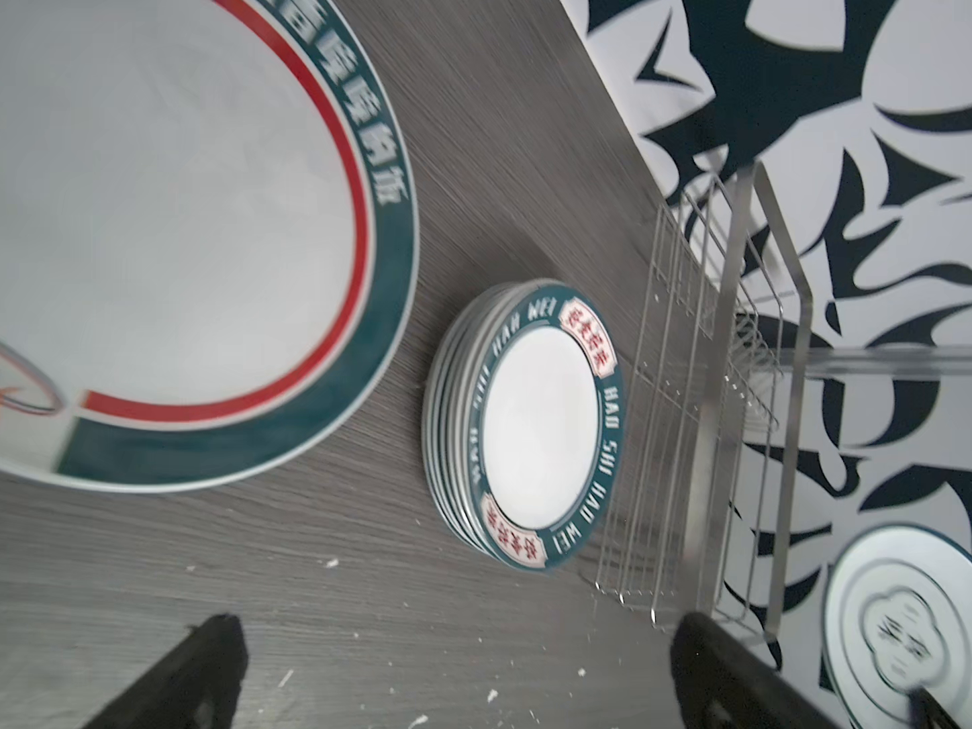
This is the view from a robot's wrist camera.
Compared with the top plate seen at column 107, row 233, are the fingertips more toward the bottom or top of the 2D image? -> bottom
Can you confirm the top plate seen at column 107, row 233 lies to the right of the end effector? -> no
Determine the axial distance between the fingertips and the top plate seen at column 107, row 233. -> 10.5 centimeters
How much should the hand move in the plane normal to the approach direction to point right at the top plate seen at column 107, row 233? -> left by 12.0 centimeters; up by 6.1 centimeters
